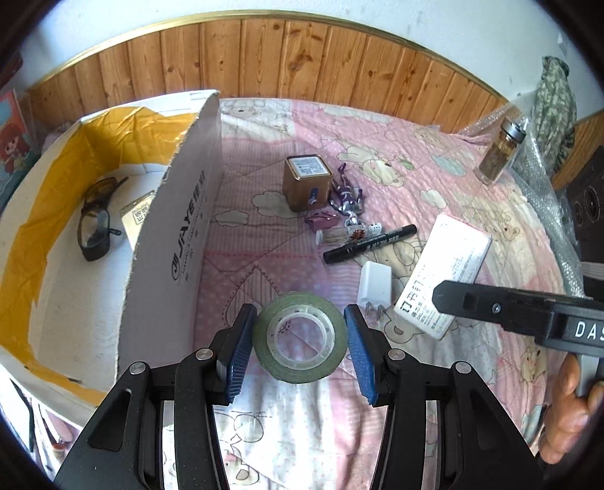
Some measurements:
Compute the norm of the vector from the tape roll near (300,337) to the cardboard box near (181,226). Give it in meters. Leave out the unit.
0.133
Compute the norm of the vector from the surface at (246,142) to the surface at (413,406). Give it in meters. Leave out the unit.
0.383
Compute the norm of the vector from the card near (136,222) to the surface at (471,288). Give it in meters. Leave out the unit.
0.292
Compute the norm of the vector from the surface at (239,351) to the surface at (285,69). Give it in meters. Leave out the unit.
0.549
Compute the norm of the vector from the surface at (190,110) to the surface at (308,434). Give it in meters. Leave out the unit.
0.349
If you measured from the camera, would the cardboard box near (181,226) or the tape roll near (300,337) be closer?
cardboard box
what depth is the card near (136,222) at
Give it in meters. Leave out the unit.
0.206
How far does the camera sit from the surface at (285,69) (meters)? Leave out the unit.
0.408
